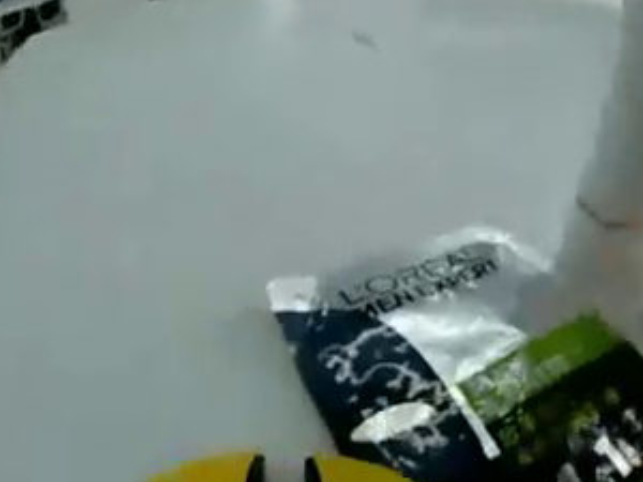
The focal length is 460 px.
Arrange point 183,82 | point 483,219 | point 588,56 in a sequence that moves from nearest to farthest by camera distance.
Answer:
point 483,219, point 183,82, point 588,56

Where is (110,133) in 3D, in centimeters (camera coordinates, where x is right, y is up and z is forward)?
(-15.1, 7.8, 29.6)

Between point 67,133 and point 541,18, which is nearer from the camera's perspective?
point 67,133

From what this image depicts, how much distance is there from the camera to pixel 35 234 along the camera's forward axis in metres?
0.210

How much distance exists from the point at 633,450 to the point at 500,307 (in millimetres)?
76

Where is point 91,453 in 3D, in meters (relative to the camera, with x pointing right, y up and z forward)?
(-0.073, -0.069, 0.121)

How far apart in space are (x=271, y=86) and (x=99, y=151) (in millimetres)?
141

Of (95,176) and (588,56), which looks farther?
(588,56)

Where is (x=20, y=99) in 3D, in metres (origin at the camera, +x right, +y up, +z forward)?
(-0.322, 0.156, 0.394)

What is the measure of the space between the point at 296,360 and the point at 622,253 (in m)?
0.138

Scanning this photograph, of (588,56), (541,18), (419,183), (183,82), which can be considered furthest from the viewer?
(541,18)

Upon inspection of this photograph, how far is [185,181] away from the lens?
9.45 inches

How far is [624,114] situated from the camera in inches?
4.98

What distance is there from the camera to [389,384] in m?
0.140

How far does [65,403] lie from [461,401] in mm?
135

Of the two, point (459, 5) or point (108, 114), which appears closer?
point (108, 114)

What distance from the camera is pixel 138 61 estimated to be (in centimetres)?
43.9

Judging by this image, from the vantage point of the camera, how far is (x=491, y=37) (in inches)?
18.17

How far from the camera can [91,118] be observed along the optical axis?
0.323m

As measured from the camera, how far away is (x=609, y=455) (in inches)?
4.41

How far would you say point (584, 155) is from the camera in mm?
253

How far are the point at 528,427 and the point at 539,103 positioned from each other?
0.890 ft

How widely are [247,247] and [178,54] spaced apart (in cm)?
33.8
